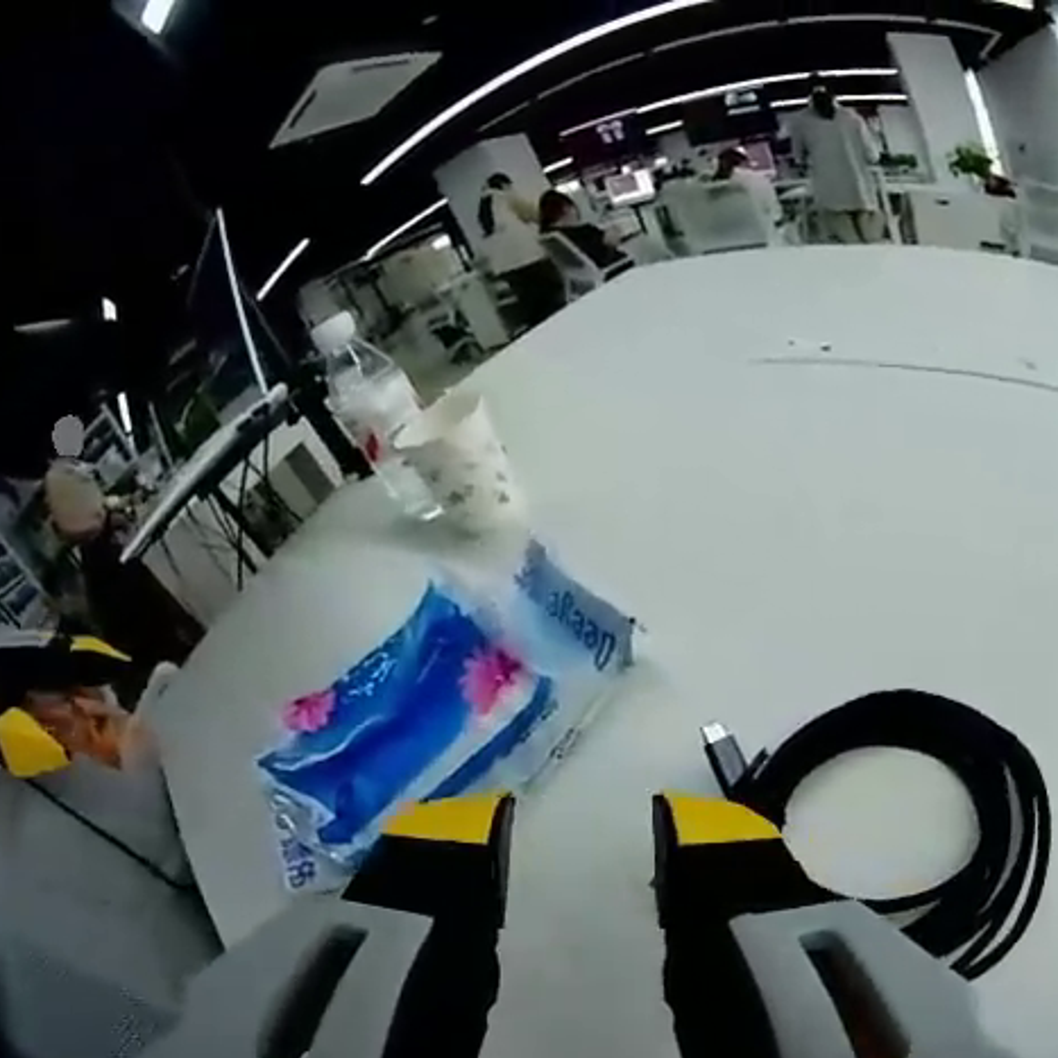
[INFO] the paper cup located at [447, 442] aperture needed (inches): 2.1
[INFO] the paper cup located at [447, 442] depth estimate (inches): 10.5
